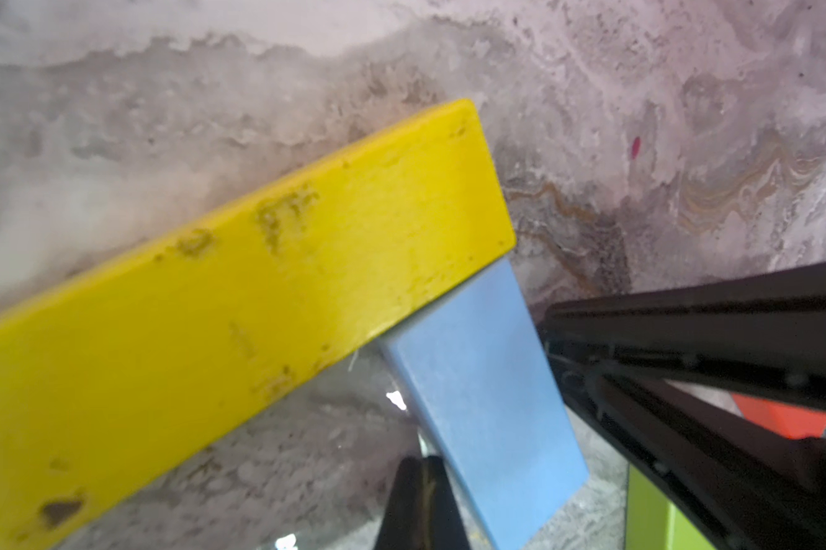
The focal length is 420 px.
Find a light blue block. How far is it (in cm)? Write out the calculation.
Position in the image: (481, 415)
Opposite edges: (435, 444), (555, 382)
Size in pixels = sqrt((555 - 435)^2 + (444 - 382)^2) = 135 px
True size ≈ 2.9 cm
Depth = focal length * true size / size in pixels = 420 * 2.9 / 135 = 9.0 cm
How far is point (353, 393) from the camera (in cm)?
8.8
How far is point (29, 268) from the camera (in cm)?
6.3
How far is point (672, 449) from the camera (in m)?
0.087
